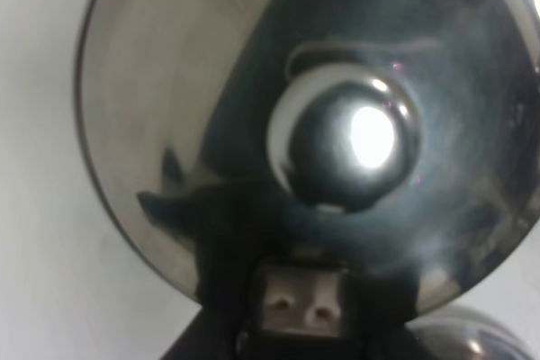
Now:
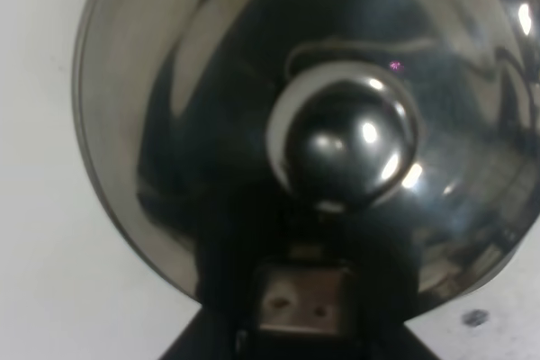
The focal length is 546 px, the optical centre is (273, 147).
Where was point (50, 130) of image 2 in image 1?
out of view
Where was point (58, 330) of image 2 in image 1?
out of view
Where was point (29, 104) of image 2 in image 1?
out of view
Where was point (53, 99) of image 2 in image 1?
out of view
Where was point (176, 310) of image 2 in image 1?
out of view
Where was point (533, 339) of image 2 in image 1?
out of view
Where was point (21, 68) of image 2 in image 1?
out of view
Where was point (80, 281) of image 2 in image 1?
out of view
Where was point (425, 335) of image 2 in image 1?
out of view
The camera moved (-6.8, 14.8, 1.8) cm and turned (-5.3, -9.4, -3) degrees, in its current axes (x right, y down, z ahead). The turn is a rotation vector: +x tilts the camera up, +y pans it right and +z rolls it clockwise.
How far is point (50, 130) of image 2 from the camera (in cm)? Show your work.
Match in image 1: out of view, so can't triangulate
Depth ≈ 29.1 cm
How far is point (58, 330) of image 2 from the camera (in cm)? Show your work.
Match in image 1: out of view, so can't triangulate
Depth ≈ 29.7 cm
